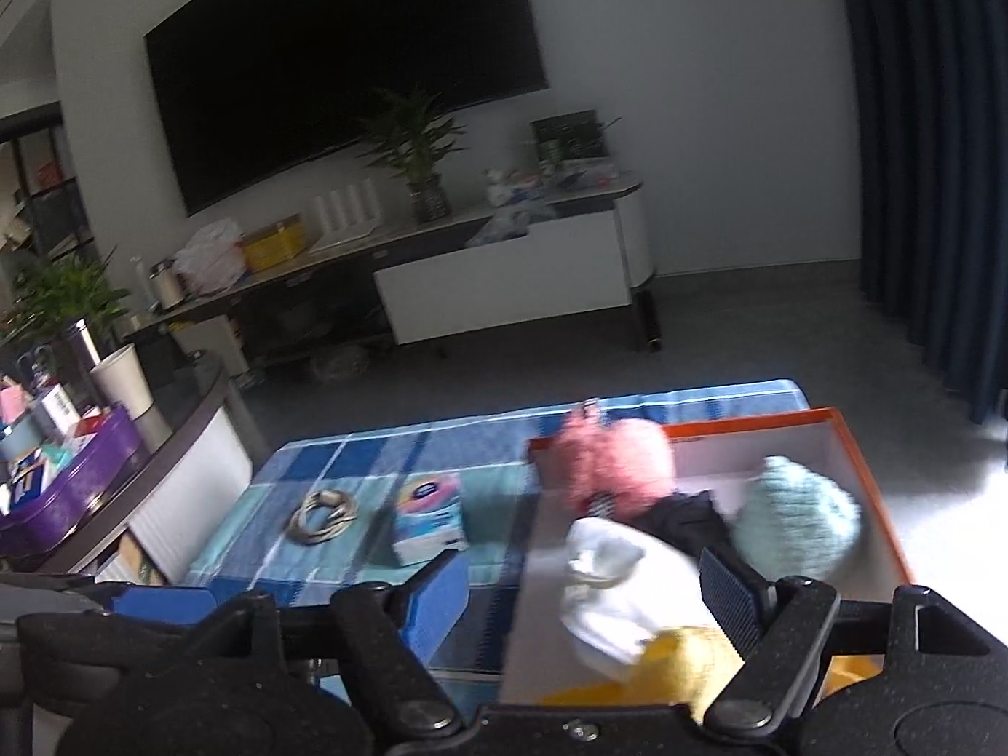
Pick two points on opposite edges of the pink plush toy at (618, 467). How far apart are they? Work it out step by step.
True size: about 8.1 cm
Edges: (554, 449), (674, 483)
Apparent size = sqrt((674 - 554)^2 + (483 - 449)^2) = 125 px
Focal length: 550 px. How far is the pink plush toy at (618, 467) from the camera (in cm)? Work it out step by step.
Distance = focal length * true size / apparent size = 550 * 8.1 / 125 = 35.6 cm
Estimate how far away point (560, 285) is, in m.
1.220
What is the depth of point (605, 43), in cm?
123.1
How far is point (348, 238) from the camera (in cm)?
144.5
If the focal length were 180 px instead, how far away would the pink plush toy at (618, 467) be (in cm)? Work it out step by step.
Distance = focal length * true size / apparent size = 180 * 8.1 / 125 = 11.7 cm
